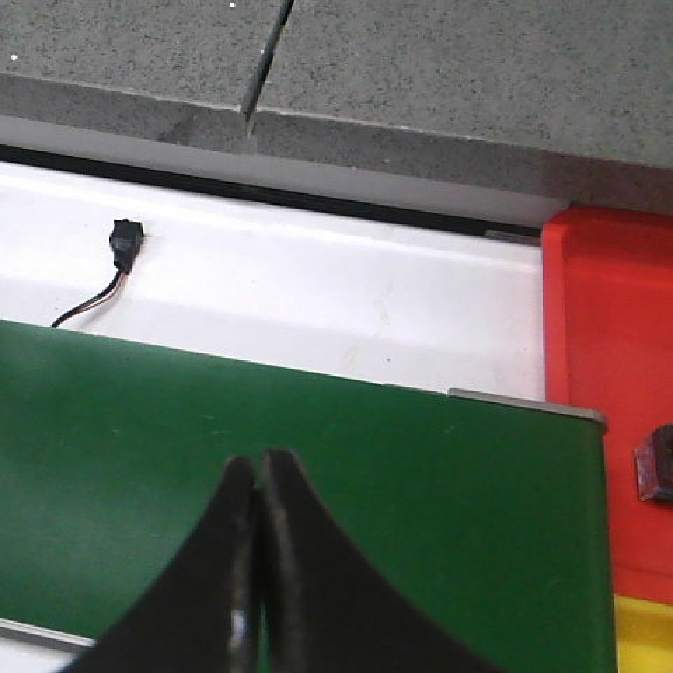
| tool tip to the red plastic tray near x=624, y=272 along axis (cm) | 36.6 |
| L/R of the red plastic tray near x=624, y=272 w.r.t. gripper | right |
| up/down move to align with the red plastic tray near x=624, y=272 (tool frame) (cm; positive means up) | -6.7 |
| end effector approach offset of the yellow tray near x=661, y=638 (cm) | 17.3 |
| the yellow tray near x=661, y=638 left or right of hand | right |
